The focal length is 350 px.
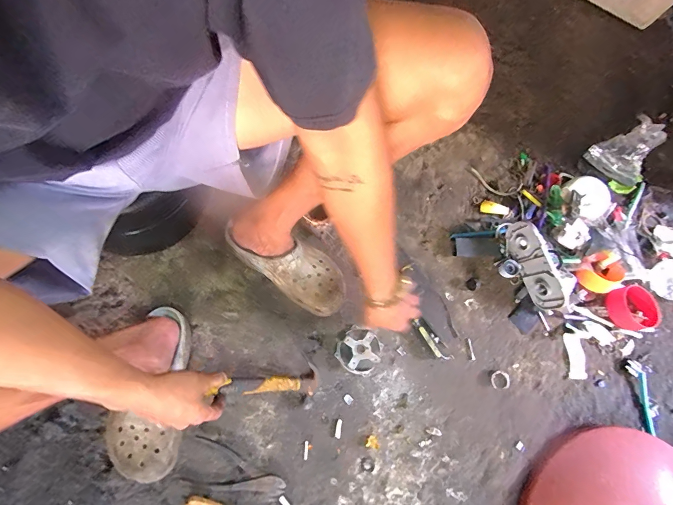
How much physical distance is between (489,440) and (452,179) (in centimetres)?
54.1

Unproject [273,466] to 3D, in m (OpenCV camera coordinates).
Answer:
(-0.110, 0.374, 0.608)

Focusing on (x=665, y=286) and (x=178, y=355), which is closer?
(x=178, y=355)

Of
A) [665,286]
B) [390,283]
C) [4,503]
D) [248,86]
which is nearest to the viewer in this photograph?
[248,86]

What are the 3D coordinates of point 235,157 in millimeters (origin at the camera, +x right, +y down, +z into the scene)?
(-143, -134, 491)

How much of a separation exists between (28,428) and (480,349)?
0.82 metres

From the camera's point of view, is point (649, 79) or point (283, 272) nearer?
point (283, 272)

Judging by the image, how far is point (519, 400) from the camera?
2.189 ft

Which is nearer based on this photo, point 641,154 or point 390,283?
point 390,283

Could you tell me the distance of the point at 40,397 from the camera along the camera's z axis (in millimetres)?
421

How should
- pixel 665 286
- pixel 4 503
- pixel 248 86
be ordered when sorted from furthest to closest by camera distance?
pixel 665 286 → pixel 4 503 → pixel 248 86

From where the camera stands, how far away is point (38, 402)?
42.5cm

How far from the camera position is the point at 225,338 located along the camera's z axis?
26.07 inches

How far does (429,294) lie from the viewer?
0.70 m

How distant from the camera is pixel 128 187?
1.423 ft

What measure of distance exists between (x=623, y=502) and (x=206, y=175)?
2.903 feet

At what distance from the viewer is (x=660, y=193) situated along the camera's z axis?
0.80m

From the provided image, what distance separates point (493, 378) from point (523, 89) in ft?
2.35

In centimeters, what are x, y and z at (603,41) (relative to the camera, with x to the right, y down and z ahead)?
(73.2, -57.8, 95.3)

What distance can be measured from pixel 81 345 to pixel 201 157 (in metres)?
0.27

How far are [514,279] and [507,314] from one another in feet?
0.25

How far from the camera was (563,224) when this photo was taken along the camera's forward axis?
73.7 centimetres

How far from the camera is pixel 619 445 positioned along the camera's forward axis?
2.079ft
